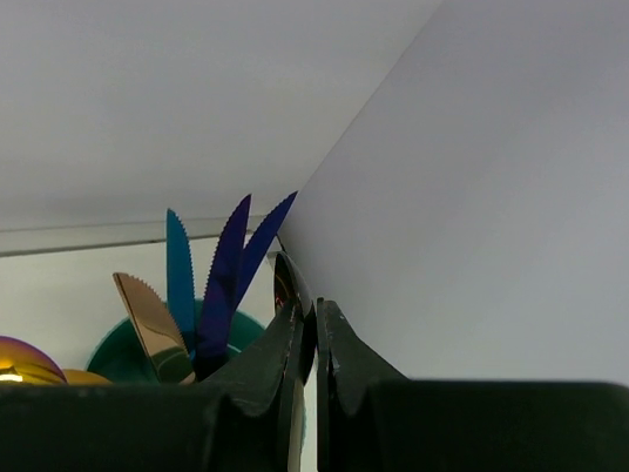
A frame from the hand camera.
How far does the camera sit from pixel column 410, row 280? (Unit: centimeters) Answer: 42.4 cm.
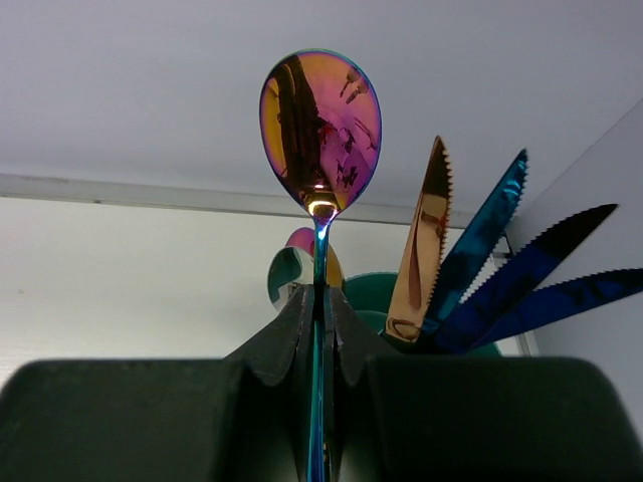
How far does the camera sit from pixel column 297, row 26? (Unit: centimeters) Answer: 27.1 cm.
